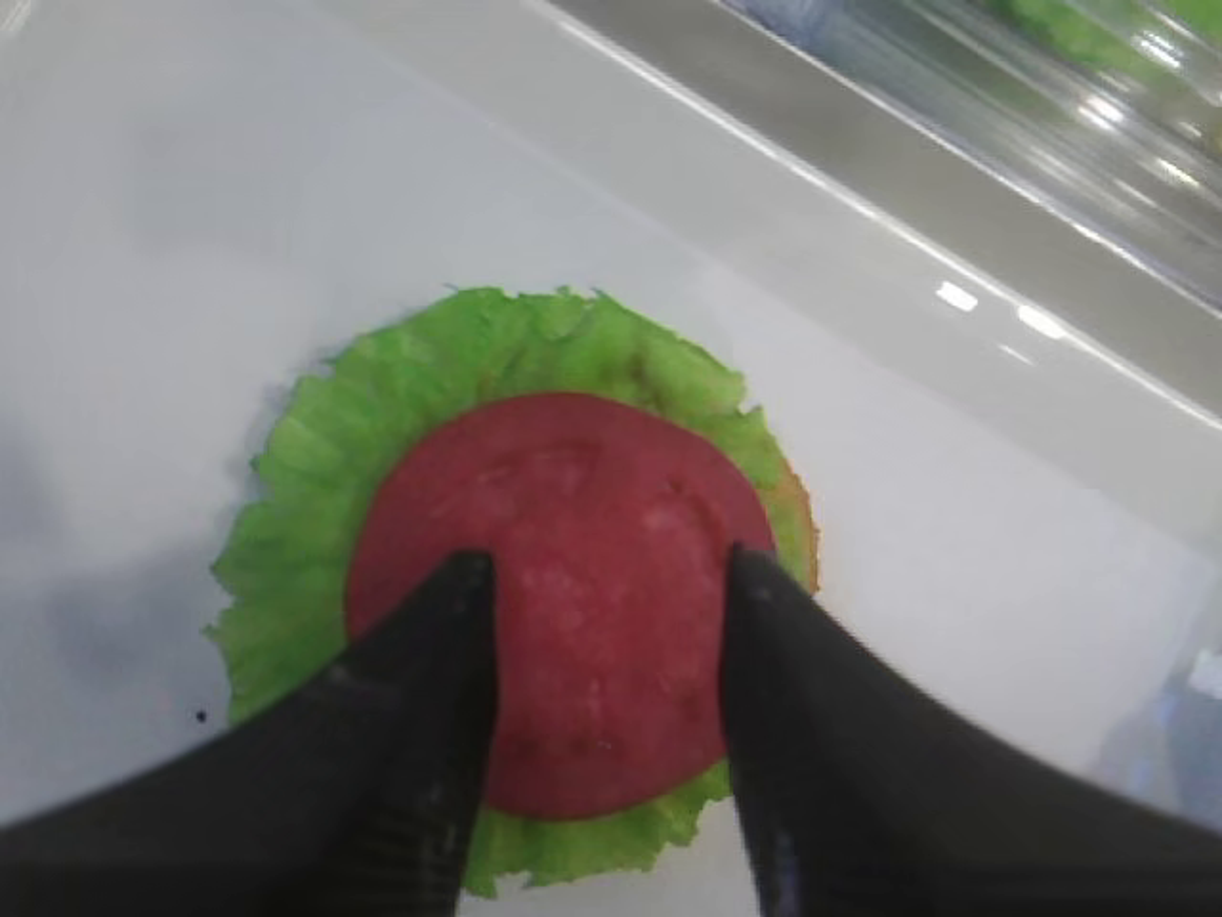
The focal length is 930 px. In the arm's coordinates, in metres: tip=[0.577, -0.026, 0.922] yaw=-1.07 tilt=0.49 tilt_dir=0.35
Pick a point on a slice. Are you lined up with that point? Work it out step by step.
Slice: pixel (575, 535)
Going straight down, the gripper lands at: (591, 597)
Error right in the image ≈ -0.003 m
Error up in the image ≈ 0.011 m
Image right, in the arm's axes = (cos(yaw), sin(yaw)) = (cos(-1.07), sin(-1.07)) = (0.480, -0.877)
Image up, in the arm's axes = (-sin(yaw), cos(yaw)) = (0.877, 0.480)
Move = error right × image right + error up × image up = -0.003 × (0.480, -0.877) + 0.011 × (0.877, 0.480) = (0.008, 0.008) m
New position = tip + move = (0.577, -0.026) + (0.008, 0.008) = (0.585, -0.018) m
Distance to move = √(0.008² + 0.008²) = 0.011 m
Lined up (within 0.02 m)? 0.011 < 0.02, so yes
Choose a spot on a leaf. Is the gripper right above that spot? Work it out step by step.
Leaf: pixel (304, 516)
Going straight down, the gripper lands at: (591, 597)
Error right in the image ≈ -0.055 m
Error up in the image ≈ 0.013 m
Image right, in the arm's axes = (cos(yaw), sin(yaw)) = (cos(-1.07), sin(-1.07)) = (0.480, -0.877)
Image up, in the arm's axes = (-sin(yaw), cos(yaw)) = (0.877, 0.480)
Move = error right × image right + error up × image up = -0.055 × (0.480, -0.877) + 0.013 × (0.877, 0.480) = (-0.015, 0.054) m
New position = tip + move = (0.577, -0.026) + (-0.015, 0.054) = (0.562, 0.028) m
Distance to move = √((-0.015)² + 0.054²) = 0.056 m
Lined up (within 0.02 m)? 0.056 ≥ 0.02, so no
